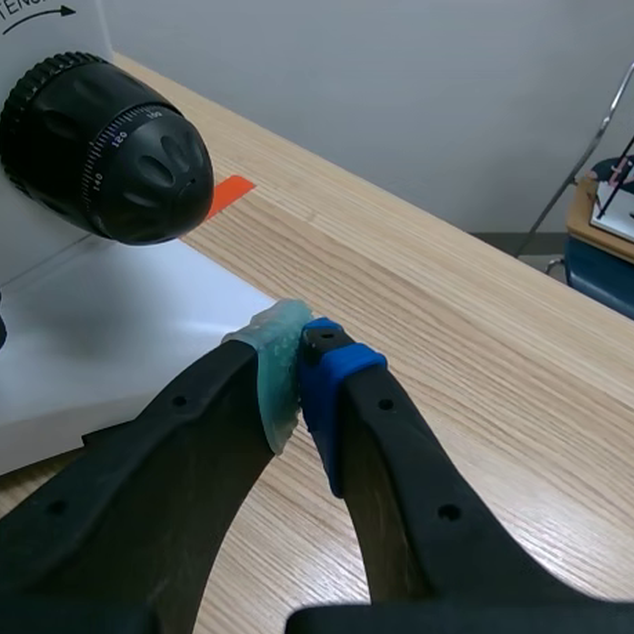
Q: Would a 100 millimeters slot accommodate the larger ribbed black knob located at 94,144 widthwise? Return a boolean.
A: true
Q: Need depth of the larger ribbed black knob located at 94,144 from the camera. Use millimetres. A rough figure will do. Number only.
A: 164
